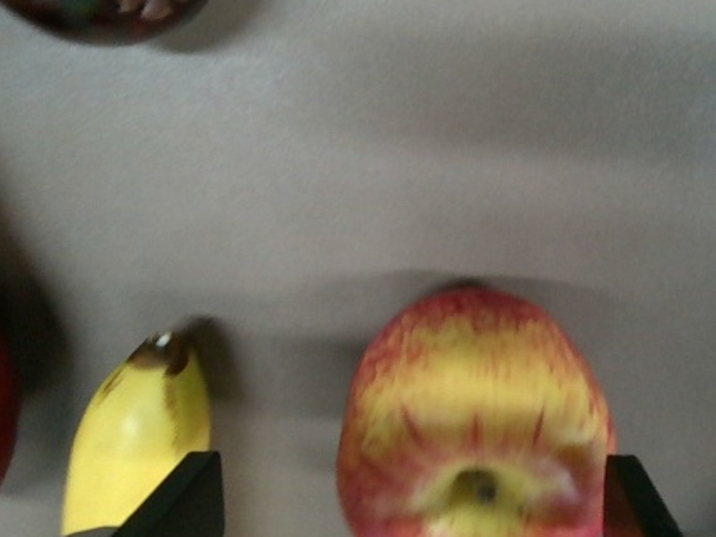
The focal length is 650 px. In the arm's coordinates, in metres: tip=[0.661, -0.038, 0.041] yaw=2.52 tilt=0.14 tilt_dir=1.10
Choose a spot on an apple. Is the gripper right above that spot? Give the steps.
Apple: at (477, 469)
Where the gripper would land: (413, 489)
Error right in the image ≈ 0.015 m
Error up in the image ≈ 0.015 m
Image right, in the arm's axes = (cos(yaw), sin(yaw)) = (cos(2.52), sin(2.52)) = (-0.813, 0.582)
Image up, in the arm's axes = (-sin(yaw), cos(yaw)) = (-0.582, -0.813)
Move = error right · image right + error up · image up = 0.015 · (-0.813, 0.582) + 0.015 · (-0.582, -0.813) = (-0.021, -0.003) m
New position = tip + move = (0.661, -0.038) + (-0.021, -0.003) = (0.640, -0.041) m
Length of the move = √((-0.021)² + (-0.003)²) = 0.021 m
Lined up (within 0.02 m)? 0.021 ≥ 0.02, so no
